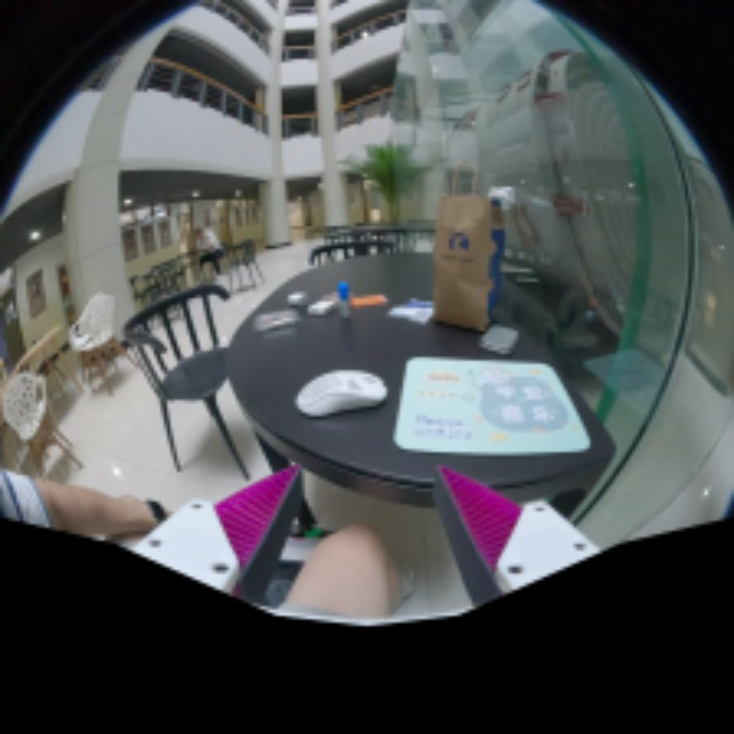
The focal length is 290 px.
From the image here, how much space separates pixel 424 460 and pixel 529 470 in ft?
0.40

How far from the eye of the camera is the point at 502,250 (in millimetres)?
505

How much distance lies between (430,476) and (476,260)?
1.415 ft

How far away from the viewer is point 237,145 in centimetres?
445.0

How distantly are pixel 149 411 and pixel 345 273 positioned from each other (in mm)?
1809

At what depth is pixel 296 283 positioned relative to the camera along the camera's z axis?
42.56 inches

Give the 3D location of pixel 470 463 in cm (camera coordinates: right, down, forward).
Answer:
(11.3, 10.7, 28.9)

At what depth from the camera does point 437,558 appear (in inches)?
33.49

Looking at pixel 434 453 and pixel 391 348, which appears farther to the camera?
pixel 391 348

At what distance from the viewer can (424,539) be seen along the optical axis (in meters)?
0.94

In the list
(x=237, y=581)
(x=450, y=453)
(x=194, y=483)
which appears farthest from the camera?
(x=194, y=483)

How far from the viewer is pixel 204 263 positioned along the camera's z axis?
526.4cm

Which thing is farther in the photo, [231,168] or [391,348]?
[231,168]

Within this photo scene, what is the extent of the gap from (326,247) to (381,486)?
190.3 cm

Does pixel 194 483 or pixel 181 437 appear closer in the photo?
pixel 194 483

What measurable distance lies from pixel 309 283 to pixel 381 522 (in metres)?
0.98

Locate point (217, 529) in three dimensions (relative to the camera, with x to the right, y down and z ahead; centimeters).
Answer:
(-5.5, 6.0, 8.1)

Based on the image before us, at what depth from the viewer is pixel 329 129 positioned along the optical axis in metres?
5.11

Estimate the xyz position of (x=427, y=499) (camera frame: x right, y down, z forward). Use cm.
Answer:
(6.4, 14.2, 27.7)

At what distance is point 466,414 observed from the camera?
1.184 feet

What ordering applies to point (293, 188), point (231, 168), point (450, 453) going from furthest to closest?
point (293, 188), point (231, 168), point (450, 453)

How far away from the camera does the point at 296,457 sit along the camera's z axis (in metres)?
0.35

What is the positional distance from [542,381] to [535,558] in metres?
0.42
